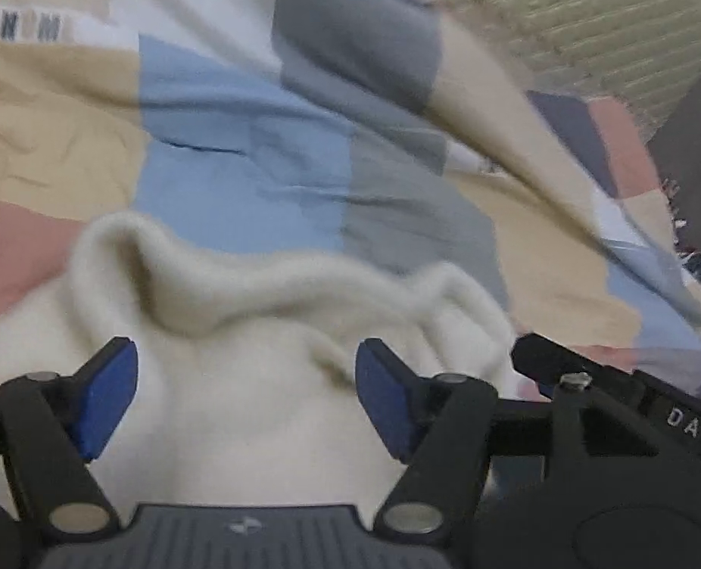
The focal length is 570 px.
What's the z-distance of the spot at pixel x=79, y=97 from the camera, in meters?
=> 0.364
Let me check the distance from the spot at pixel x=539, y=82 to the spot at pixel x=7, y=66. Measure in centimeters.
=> 101.2
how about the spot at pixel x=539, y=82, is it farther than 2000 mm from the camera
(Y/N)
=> N
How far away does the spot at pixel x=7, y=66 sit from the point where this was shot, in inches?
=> 12.8
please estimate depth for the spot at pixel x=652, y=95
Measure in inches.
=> 47.7
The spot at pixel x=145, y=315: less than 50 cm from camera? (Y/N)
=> Y
